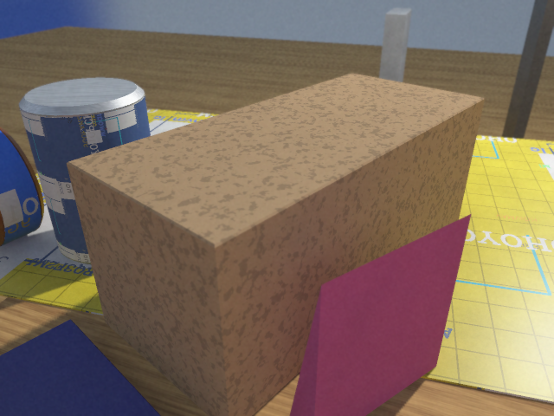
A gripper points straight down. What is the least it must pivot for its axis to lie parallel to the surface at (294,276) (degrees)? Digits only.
0
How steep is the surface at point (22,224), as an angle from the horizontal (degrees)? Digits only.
64
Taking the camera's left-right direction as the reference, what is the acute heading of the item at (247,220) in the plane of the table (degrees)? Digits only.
48
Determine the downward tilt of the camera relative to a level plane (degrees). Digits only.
29
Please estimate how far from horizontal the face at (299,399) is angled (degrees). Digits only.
90
